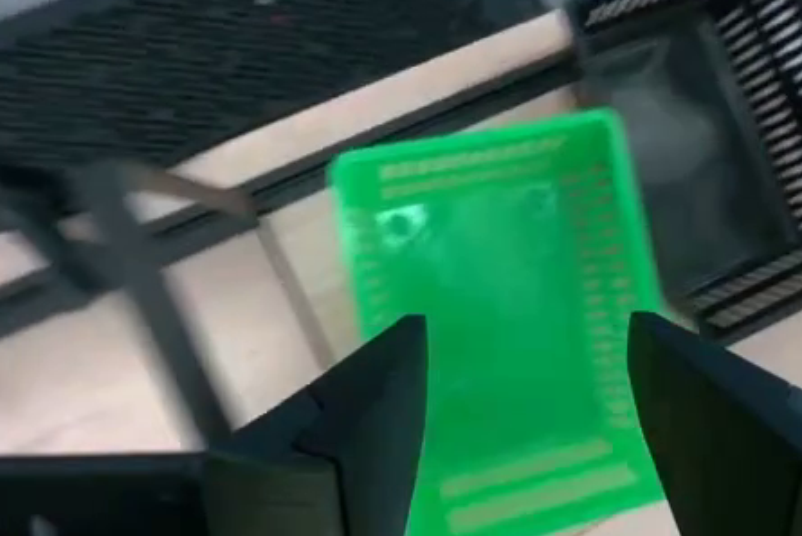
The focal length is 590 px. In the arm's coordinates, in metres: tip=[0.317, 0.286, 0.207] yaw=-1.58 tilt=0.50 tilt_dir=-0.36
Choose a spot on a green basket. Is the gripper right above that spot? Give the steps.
Green basket: pixel (498, 269)
Going straight down, the gripper lands at: (423, 321)
Gap right in the image ≈ 0.031 m
Gap up in the image ≈ 0.025 m
Image right, in the arm's axes = (cos(yaw), sin(yaw)) = (cos(-1.58), sin(-1.58)) = (-0.009, -1.000)
Image up, in the arm's axes = (-sin(yaw), cos(yaw)) = (1.000, -0.009)
Move = gap right * image right + gap up * image up = 0.031 * (-0.009, -1.000) + 0.025 * (1.000, -0.009) = (0.025, -0.031) m
Target = tip + move = (0.317, 0.286) + (0.025, -0.031) = (0.342, 0.255) m
Distance to move = sqrt(0.025^2 + (-0.031)^2) = 0.040 m
Lined up (within 0.02 m)? 0.040 >= 0.02, so no
